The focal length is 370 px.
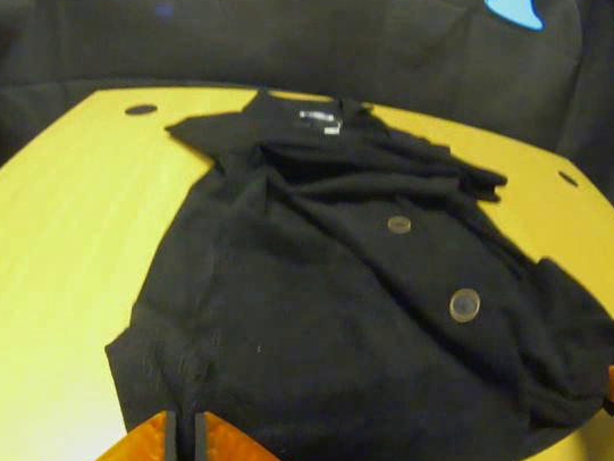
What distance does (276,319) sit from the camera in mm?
215

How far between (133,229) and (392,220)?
0.220 metres

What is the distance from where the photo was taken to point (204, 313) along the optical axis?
208 mm

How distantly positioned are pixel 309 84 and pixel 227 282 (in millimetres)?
673

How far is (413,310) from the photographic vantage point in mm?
232

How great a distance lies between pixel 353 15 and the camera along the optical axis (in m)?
0.648

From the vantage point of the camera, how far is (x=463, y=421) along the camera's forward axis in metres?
0.173

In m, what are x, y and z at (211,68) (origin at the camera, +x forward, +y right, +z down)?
(0.721, -0.183, -0.421)

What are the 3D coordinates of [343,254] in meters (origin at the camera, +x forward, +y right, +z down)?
(0.265, 0.027, 0.020)

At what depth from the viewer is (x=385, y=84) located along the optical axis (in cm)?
76.3

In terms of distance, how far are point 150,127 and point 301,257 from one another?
0.324 meters

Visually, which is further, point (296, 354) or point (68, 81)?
point (68, 81)

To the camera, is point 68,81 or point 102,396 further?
point 68,81

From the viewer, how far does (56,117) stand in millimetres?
711

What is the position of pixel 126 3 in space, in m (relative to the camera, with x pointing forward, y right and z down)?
(0.584, -0.335, -0.602)

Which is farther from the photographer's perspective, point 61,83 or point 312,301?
point 61,83

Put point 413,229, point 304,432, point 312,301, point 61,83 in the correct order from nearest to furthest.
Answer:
point 304,432 → point 312,301 → point 413,229 → point 61,83

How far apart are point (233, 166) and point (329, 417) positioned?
0.808 ft

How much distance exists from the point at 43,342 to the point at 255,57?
2.466ft

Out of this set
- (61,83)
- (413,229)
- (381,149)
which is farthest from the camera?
(61,83)

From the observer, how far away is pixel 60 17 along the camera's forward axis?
1.821 feet

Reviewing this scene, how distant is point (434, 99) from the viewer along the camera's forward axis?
0.765m

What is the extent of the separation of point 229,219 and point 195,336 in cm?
10.9
